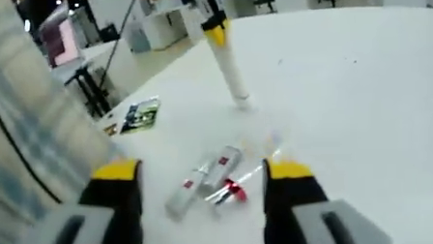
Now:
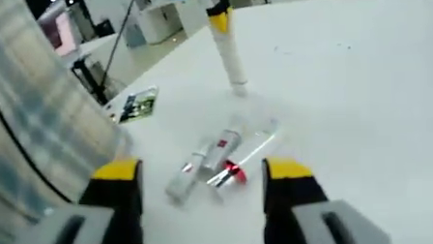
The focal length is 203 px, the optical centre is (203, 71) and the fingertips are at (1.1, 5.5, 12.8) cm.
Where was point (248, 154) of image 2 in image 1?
[250, 172]
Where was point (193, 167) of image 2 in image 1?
[193, 183]
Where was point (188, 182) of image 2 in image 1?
[188, 198]
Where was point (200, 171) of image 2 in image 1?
[200, 188]
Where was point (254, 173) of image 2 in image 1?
[255, 192]
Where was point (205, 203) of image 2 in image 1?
[204, 220]
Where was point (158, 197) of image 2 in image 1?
[156, 210]
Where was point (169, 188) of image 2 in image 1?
[168, 202]
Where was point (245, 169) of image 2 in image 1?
[246, 188]
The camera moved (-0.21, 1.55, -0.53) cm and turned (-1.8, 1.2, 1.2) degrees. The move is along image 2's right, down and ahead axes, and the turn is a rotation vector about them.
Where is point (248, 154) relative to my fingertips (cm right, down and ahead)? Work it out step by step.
In image 1: (250, 172)
Lens distortion: too large to triangulate
Depth ≈ 26.2 cm
Right of the camera ≈ 6.3 cm
Down from the camera ≈ 11.7 cm
From the fingertips = (right, down, depth) − fingertips = (6.3, 11.7, 26.2) − (1.1, 5.5, 12.8) = (5.2, 6.2, 13.4) cm
Between the fingers? no
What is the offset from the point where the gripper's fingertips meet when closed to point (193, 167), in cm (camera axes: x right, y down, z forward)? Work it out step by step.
In image 1: (193, 183)
Lens distortion: too large to triangulate
Depth ≈ 28.7 cm
Right of the camera ≈ -1.5 cm
Down from the camera ≈ 14.8 cm
From the fingertips = (right, down, depth) − fingertips = (-1.5, 14.8, 28.7) − (1.1, 5.5, 12.8) = (-2.6, 9.3, 15.9) cm
Between the fingers? no
